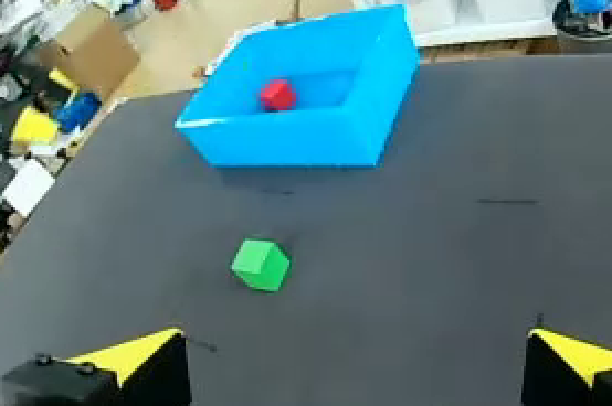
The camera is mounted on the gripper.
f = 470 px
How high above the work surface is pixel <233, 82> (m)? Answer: About 0.046 m
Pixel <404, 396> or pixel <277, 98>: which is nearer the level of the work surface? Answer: Pixel <404, 396>
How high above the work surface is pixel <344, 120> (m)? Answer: About 0.057 m
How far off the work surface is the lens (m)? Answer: About 0.275 m
